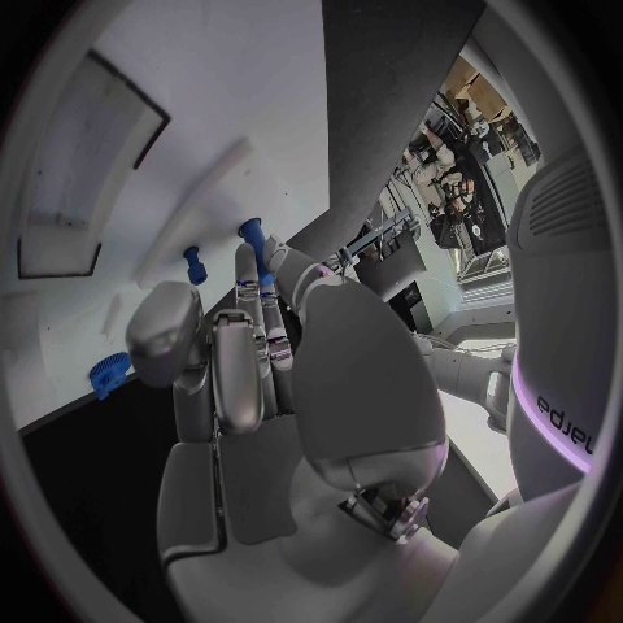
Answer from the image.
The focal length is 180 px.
| point (x=303, y=245) depth value | 0.32 metres |
| point (x=384, y=173) depth value | 0.22 metres |
| point (x=451, y=283) depth value | 2.51 metres |
| point (x=452, y=291) depth value | 2.53 metres |
| point (x=461, y=365) depth value | 0.30 metres |
| point (x=323, y=173) depth value | 0.14 metres |
